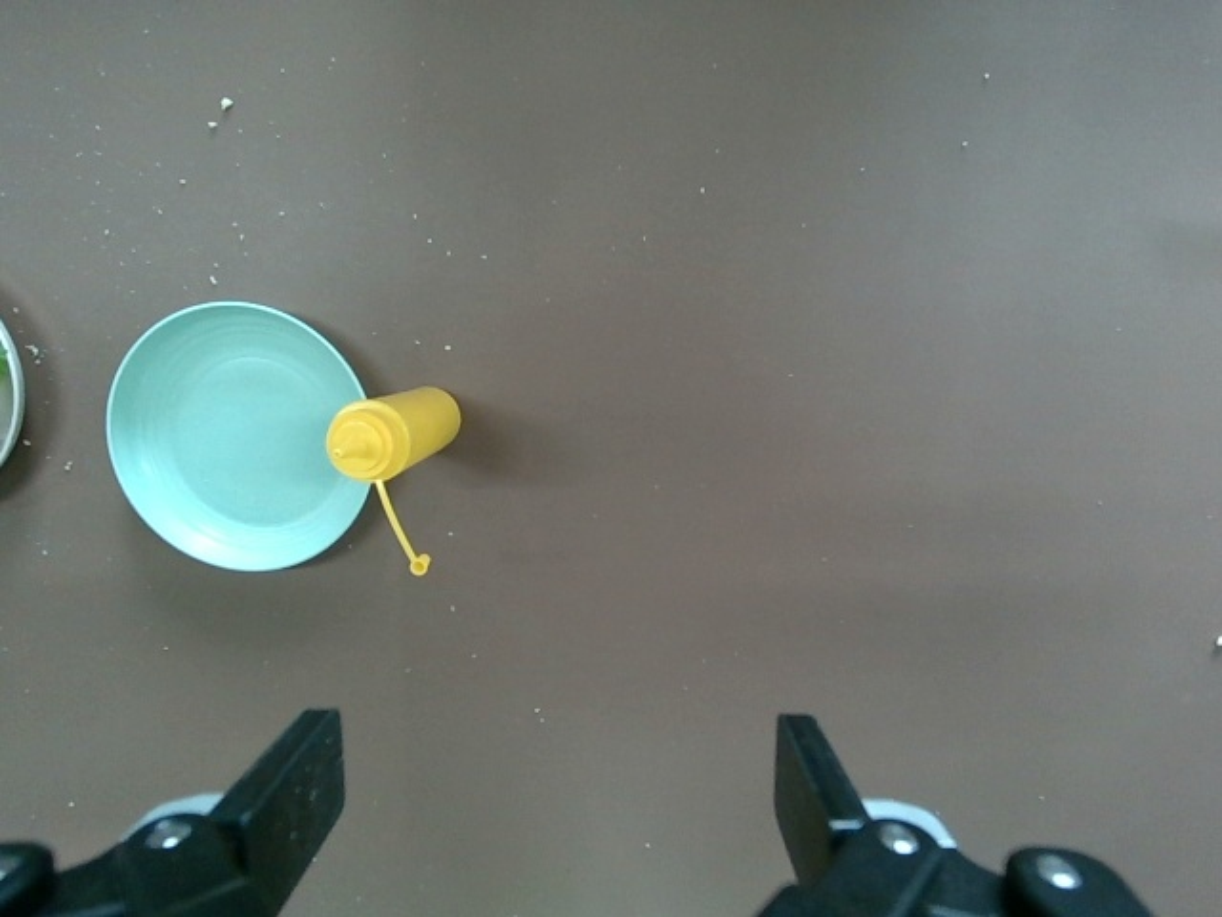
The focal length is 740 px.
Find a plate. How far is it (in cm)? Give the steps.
Position in the image: (226, 396)
Edge pixels: (231, 302), (242, 571)
Apparent size = sqrt((242 - 231)**2 + (571 - 302)**2) = 269 px
Actual size ~ 19.9 cm
Distance from the camera = focal length * actual size / apparent size = 740 * 19.9 / 269 = 54.7 cm
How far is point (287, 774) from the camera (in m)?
0.124
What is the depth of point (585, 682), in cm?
59.1
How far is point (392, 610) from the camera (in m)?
0.584
